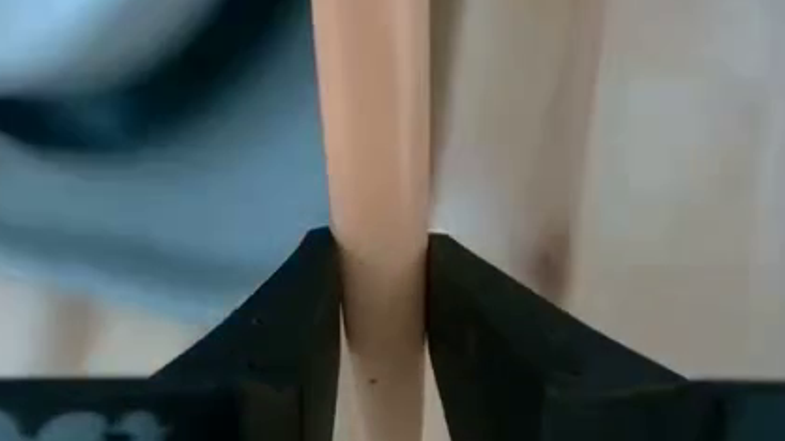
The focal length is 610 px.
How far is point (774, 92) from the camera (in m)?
0.17
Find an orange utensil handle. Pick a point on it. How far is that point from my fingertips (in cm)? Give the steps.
Where the fingertips would meet: pixel (389, 265), depth ≈ 11.0 cm
Orange utensil handle: pixel (367, 96), depth ≈ 8.8 cm
Forward = object depth − fingertip depth = 8.8 − 11.0 = -2.2 cm
Right of the fingertips ≈ -0.5 cm
Down from the fingertips ≈ -2.8 cm
Distance = √(forward² + right² + down²) = √((-2.2)² + (-0.5)² + (-2.8)²) = 3.6 cm
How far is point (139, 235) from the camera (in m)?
0.24
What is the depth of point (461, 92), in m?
0.20
